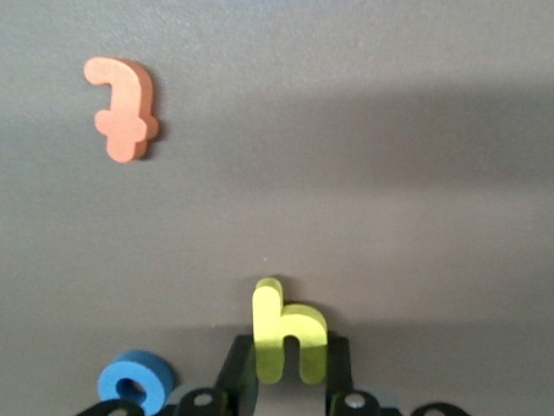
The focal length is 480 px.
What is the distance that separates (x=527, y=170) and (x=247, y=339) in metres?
0.103

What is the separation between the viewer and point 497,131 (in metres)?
0.132

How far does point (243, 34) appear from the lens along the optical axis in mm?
139

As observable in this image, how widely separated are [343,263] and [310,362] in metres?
0.033

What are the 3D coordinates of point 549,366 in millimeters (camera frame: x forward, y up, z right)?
(149, -53, 90)

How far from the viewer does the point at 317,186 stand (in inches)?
5.80

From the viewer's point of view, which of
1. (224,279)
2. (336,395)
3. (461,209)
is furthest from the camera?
(224,279)

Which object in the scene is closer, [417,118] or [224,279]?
[417,118]

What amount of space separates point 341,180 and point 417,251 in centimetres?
3.3

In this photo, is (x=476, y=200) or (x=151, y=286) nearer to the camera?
(x=476, y=200)

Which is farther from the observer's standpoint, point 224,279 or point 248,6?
point 224,279

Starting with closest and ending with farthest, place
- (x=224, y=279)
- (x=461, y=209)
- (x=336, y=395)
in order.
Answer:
(x=336, y=395) < (x=461, y=209) < (x=224, y=279)

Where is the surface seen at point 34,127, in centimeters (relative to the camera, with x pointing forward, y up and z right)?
(16.1, 2.6, -7.8)

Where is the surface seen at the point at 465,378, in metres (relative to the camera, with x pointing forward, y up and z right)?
(0.156, -0.058, 0.064)

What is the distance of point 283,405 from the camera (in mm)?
173

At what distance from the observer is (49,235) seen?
0.562 feet

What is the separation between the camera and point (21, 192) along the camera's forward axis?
16.9cm

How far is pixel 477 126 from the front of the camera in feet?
0.436

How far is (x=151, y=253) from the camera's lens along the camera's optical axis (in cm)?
16.6

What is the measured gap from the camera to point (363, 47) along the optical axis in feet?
0.437

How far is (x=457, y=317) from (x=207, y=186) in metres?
0.092

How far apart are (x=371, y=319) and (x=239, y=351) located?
44mm

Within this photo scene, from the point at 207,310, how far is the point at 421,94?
10.0 centimetres
